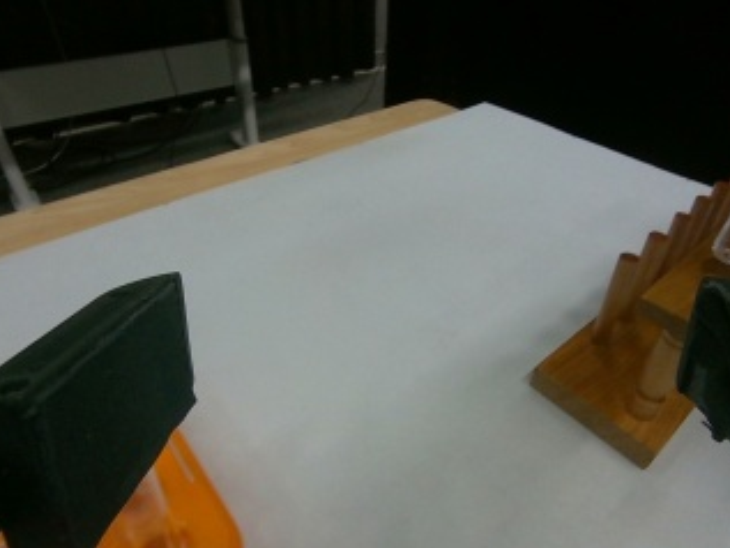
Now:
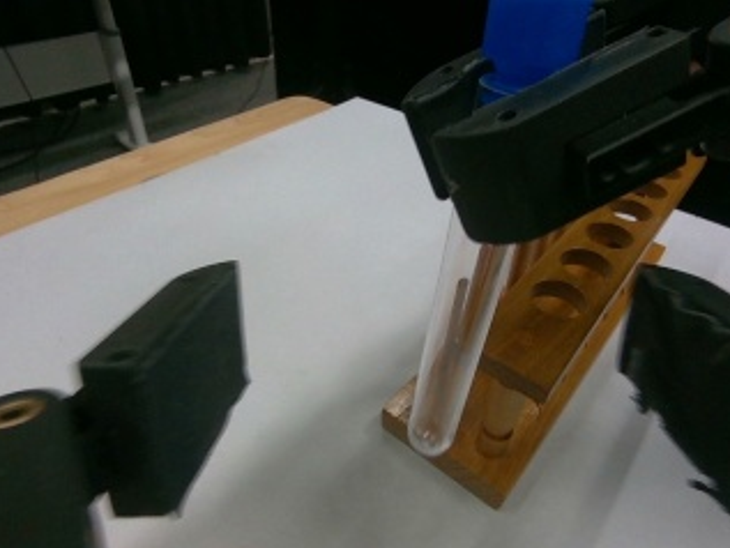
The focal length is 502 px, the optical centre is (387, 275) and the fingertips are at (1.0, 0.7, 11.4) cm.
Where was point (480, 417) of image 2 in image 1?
[632, 382]
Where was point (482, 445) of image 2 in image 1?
[634, 407]
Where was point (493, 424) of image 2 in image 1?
[647, 388]
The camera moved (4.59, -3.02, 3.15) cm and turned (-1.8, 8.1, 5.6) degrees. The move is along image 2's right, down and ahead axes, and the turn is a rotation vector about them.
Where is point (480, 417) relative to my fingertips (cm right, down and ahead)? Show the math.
Same point in image 1: (632, 382)
Lens distortion: small
With the camera's turn undone = (632, 382) rotated by (1.8, -8.1, -5.6) degrees = (556, 341)
Disparity in x = 556 - 480 = 76 px
Pixels from centre = 556 - 387 = 169 px
Depth = (focal length × move right - pixels from centre × move ahead) / disparity = (502 × 4.59 - 169 × 3.15) / 76 = (2304.18 - 532.35) / 76 = 1771.83 / 76 = 23.3 cm
Right of the camera = (x - centre x) × depth / focal length = (480 - 387) × 23.3 / 502 = 4.3 cm
Down from the camera = (y - centre y) × depth / focal length = (417 - 275) × 23.3 / 502 = 6.6 cm
Offset = (right, down, depth) - fingertips = (4.3, 6.6, 23.3) - (1.0, 0.7, 11.4) = (3.3, 5.9, 11.9) cm
Between the fingers? no
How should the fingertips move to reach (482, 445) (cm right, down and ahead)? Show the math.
Same point in image 1: (634, 407)
Lens distortion: small
With the camera's turn undone = (634, 407) rotated by (1.8, -8.1, -5.6) degrees = (560, 363)
Disparity in y = 363 - 445 = -82 px
Pixels from centre = 363 - 275 = 88 px
Depth = (focal length × move down - pixels from centre × move ahead) / disparity = (502 × (-3.02) - 88 × 3.15) / (-82) = (-1516.04 - 277.2) / (-82) = -1793.24 / (-82) = 21.9 cm
Right of the camera = (x - centre x) × depth / focal length = (482 - 387) × 21.9 / 502 = 4.1 cm
Down from the camera = (y - centre y) × depth / focal length = (445 - 275) × 21.9 / 502 = 7.4 cm
Offset = (right, down, depth) - fingertips = (4.1, 7.4, 21.9) - (1.0, 0.7, 11.4) = (3.1, 6.7, 10.5) cm
Between the fingers? no
